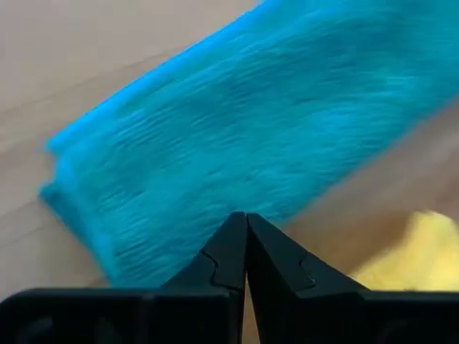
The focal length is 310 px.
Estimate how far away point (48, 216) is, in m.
0.121
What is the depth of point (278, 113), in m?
0.130
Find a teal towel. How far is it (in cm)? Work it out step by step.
Pixel: (246, 124)
Edges: (235, 22), (335, 182)
Span in pixels = √((335 − 235)² + (182 − 22)²) = 189 px
Physical span ≈ 8.0 cm
Distance = focal length × physical span / span in pixels = 310 × 8.0 / 189 = 13.1 cm
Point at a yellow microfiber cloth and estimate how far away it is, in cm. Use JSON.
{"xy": [425, 266], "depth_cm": 14.1}
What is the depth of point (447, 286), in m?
0.144
